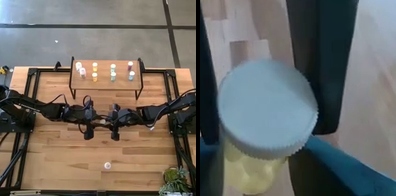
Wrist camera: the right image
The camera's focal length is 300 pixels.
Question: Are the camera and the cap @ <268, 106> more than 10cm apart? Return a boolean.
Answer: False

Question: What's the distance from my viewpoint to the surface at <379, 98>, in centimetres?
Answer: It's roughly 31.8cm from the lens.

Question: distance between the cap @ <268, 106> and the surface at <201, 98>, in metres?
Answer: It's about 0.026m.

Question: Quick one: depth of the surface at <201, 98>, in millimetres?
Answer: It's roughly 87mm from the lens.

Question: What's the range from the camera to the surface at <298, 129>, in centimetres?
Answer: The camera is 7.2cm from the surface at <298, 129>.

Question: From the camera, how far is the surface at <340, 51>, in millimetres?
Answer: 92mm from the camera.

